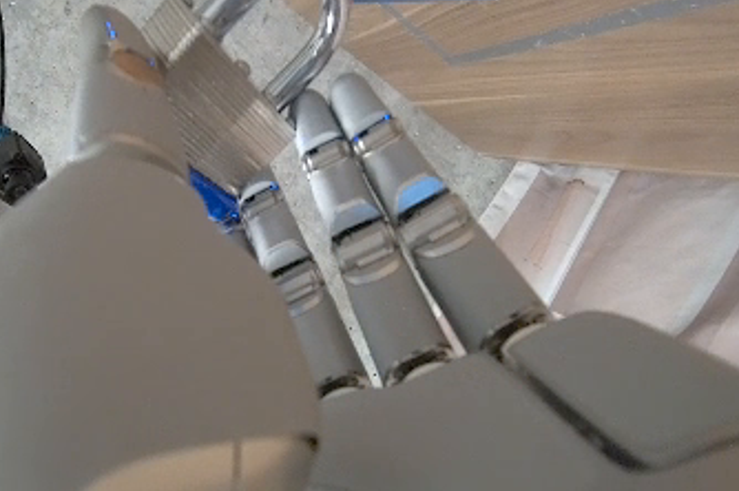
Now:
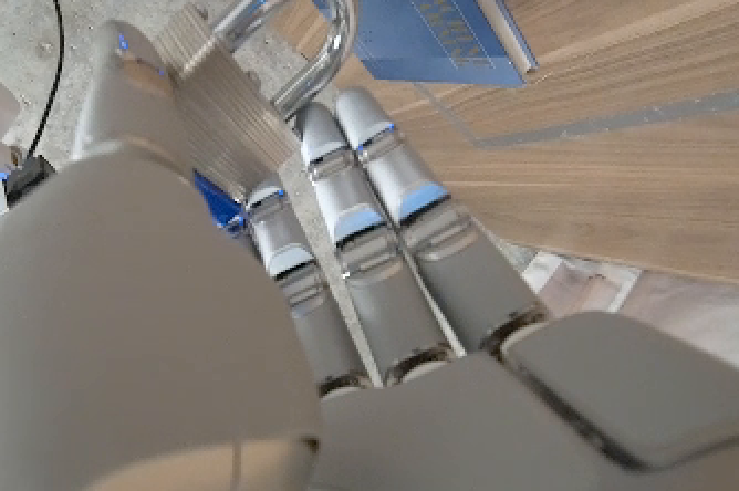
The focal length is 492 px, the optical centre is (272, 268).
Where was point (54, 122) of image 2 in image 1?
[9, 90]
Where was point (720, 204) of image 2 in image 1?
[697, 101]
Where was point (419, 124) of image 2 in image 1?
[387, 46]
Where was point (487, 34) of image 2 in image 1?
out of view
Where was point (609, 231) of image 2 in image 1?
[587, 135]
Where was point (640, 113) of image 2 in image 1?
[617, 16]
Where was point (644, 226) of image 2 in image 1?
[622, 128]
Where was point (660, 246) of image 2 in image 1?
[637, 146]
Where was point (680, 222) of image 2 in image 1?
[657, 121]
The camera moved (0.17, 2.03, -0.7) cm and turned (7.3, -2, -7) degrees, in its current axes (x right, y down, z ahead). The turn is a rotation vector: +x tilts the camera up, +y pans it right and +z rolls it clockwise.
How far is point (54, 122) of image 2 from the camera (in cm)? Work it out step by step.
Same point in image 1: (9, 90)
Lens distortion: small, but non-square pixels can throw off triangulation
Depth by eye: about 80.3 cm
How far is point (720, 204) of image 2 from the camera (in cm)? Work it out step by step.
Same point in image 1: (697, 101)
Lens distortion: small, but non-square pixels can throw off triangulation
Depth by eye: about 45.1 cm
